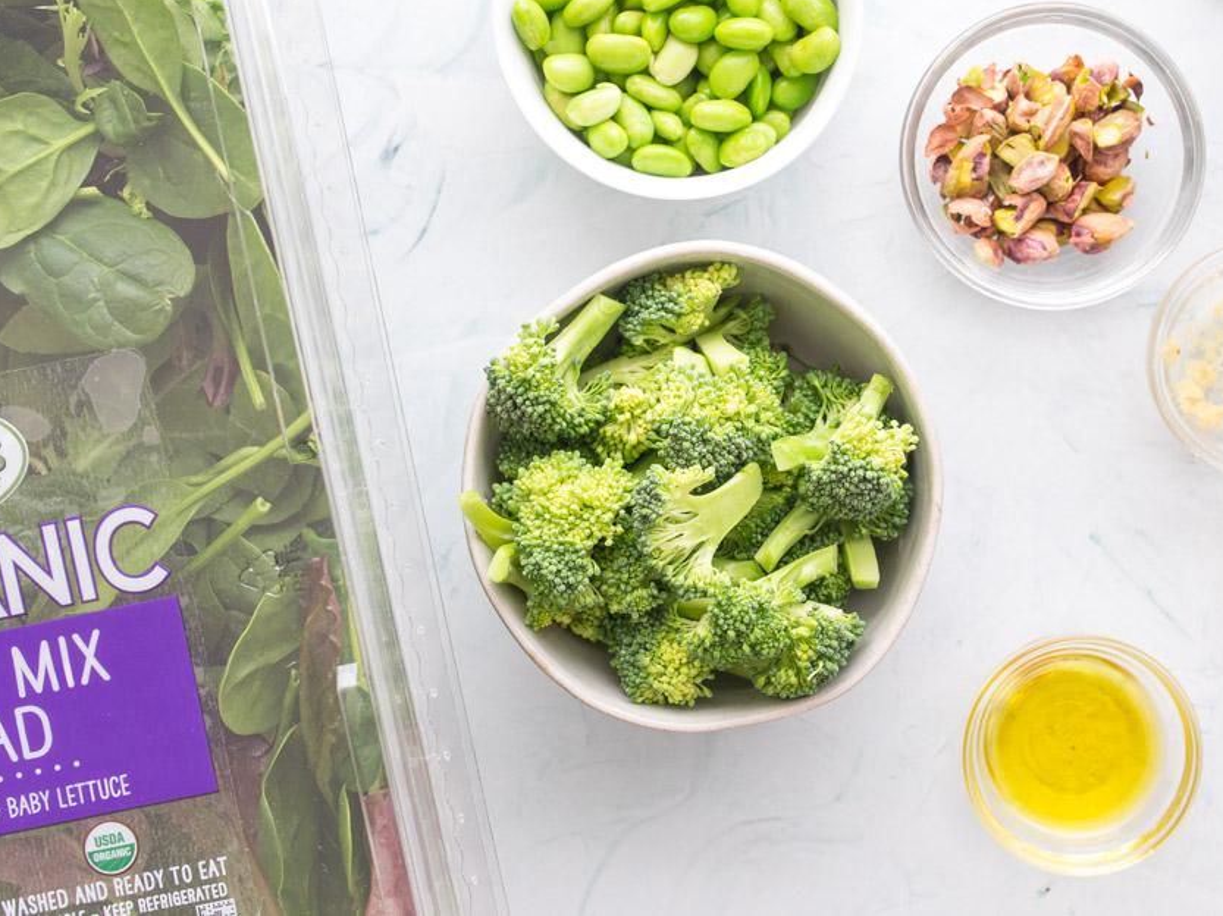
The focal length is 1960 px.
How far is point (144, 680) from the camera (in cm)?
45.9
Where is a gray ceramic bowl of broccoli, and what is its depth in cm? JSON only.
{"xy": [812, 347], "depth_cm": 52.4}
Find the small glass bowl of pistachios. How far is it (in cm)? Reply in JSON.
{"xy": [1051, 154], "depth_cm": 51.5}
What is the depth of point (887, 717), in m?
0.539
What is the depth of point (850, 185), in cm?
53.9
